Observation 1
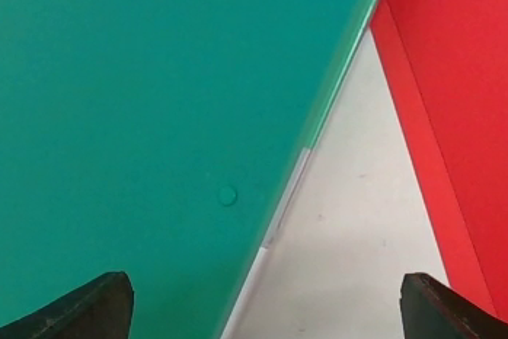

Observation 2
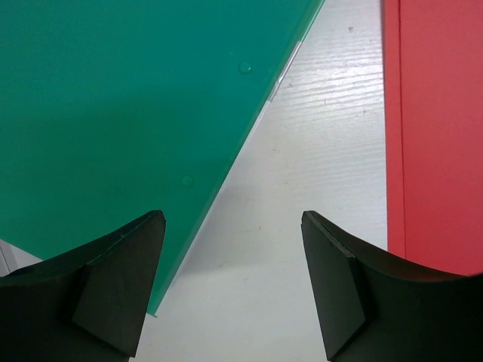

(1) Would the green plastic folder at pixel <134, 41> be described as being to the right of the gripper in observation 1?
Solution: No.
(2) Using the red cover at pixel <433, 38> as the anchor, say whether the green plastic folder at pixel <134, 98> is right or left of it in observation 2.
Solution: left
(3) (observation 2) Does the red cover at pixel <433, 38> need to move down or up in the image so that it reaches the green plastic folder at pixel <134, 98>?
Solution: down
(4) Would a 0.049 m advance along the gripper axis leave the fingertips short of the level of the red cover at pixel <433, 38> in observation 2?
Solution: Yes.
